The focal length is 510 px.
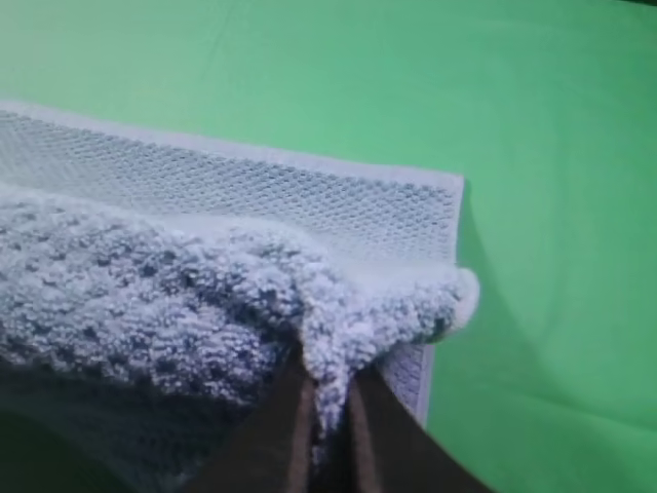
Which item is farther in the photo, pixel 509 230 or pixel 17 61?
pixel 17 61

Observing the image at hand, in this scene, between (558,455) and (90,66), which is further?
(90,66)

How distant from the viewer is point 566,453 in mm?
321

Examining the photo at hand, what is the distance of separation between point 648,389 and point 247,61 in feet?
1.313

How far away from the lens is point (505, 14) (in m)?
0.456

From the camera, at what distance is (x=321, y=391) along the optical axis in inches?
3.81

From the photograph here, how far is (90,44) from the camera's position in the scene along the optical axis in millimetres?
478

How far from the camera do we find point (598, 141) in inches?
15.86

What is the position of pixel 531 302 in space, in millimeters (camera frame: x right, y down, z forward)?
(144, 48, 360)

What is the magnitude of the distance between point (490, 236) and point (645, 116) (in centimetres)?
16.5

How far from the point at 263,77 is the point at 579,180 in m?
0.274

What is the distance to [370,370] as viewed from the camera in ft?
0.336

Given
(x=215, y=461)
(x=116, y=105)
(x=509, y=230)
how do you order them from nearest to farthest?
1. (x=215, y=461)
2. (x=509, y=230)
3. (x=116, y=105)

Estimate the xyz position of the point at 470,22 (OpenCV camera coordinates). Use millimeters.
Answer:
(128, -189, 456)

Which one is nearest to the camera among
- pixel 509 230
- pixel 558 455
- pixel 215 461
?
pixel 215 461

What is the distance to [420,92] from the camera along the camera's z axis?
432 millimetres

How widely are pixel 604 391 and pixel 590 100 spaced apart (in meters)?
0.230

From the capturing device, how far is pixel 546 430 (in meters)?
0.328

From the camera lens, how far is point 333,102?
17.13 inches

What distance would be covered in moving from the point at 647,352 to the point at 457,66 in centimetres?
26.5

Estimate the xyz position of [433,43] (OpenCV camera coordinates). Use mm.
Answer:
(94, -168, 450)

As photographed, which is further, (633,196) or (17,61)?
(17,61)

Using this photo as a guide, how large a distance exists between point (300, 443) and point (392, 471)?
0.015 m
